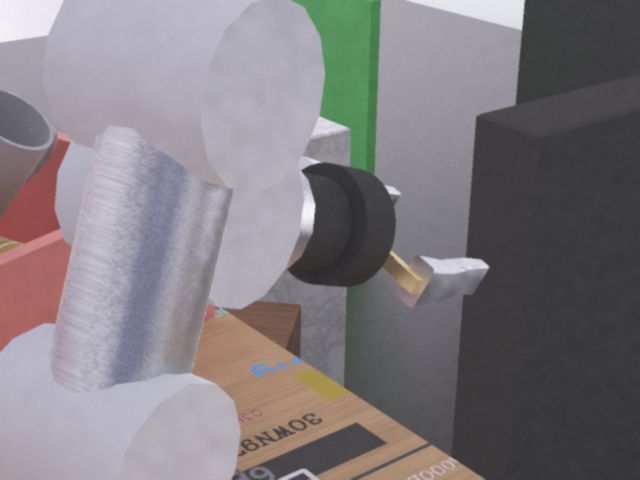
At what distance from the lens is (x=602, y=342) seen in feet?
5.02

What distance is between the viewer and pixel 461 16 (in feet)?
20.19

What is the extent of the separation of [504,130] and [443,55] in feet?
13.53

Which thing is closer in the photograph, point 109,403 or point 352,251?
point 109,403

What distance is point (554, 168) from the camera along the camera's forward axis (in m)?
1.34

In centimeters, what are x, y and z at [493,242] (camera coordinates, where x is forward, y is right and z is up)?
(140.4, 21.2, -0.3)

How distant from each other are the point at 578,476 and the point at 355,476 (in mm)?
973

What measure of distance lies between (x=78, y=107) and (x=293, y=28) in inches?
4.17

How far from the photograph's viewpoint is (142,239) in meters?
0.52

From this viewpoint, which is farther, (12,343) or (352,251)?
(352,251)

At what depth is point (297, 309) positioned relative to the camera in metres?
1.95

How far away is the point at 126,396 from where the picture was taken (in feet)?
1.70

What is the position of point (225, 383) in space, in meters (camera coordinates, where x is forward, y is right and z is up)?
(0.811, -0.067, -0.101)

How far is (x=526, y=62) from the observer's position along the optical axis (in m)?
3.40

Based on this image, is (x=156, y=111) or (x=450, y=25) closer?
(x=156, y=111)

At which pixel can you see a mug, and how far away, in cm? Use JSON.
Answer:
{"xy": [25, 132], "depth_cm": 87.0}

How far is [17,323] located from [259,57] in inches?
12.07

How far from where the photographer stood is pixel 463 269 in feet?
2.38
